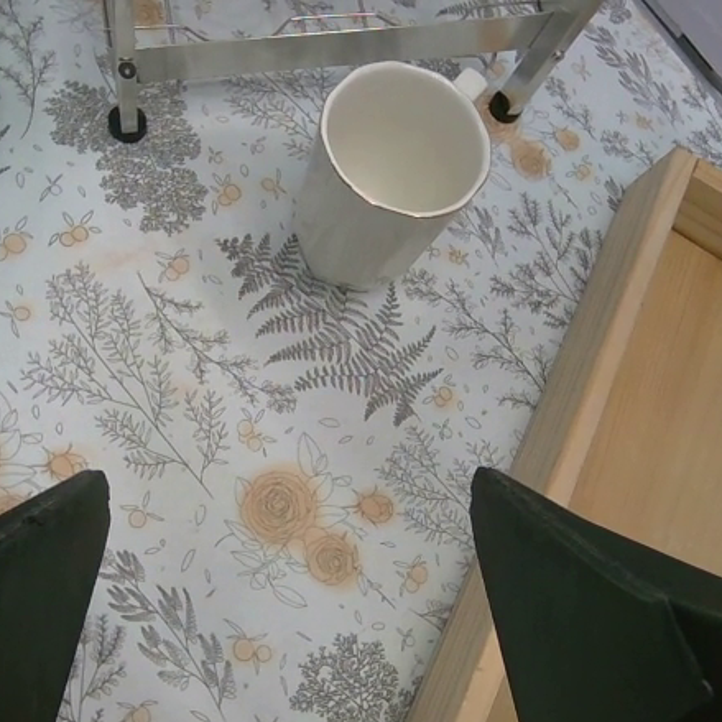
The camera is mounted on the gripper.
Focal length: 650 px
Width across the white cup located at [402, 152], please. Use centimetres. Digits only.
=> 7.8
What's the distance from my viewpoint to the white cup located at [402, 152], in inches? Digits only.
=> 12.3
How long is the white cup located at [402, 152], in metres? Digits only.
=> 0.118
